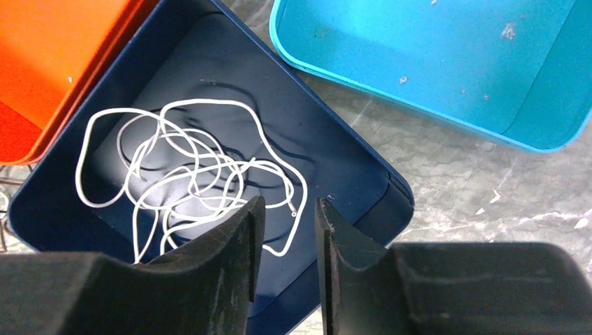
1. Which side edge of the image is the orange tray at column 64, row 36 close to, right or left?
Left
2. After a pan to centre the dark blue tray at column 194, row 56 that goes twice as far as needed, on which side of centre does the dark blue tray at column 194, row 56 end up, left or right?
Right
